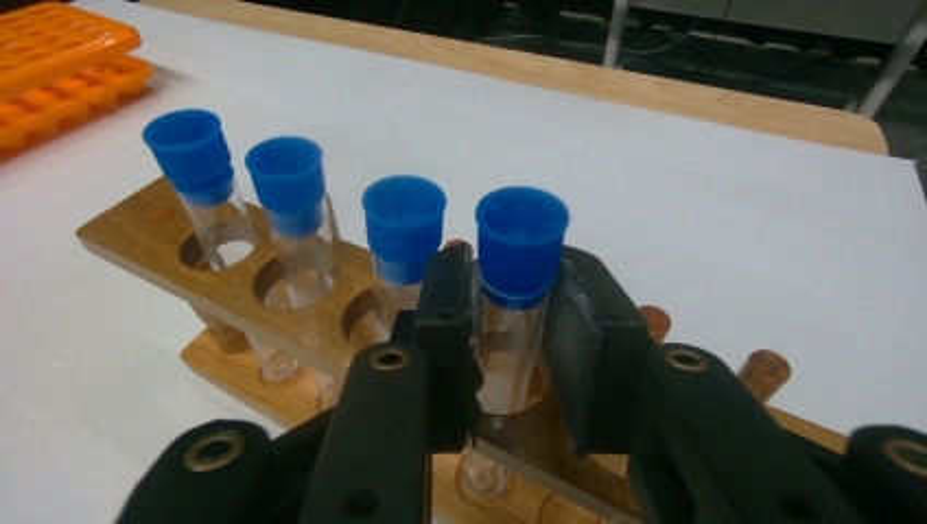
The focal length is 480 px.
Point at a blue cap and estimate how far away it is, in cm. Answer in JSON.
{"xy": [403, 199], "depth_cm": 7.9}
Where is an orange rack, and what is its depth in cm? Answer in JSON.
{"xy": [73, 75], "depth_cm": 34.9}
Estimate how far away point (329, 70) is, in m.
0.403
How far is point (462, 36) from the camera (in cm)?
183.5
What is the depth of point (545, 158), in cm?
30.9
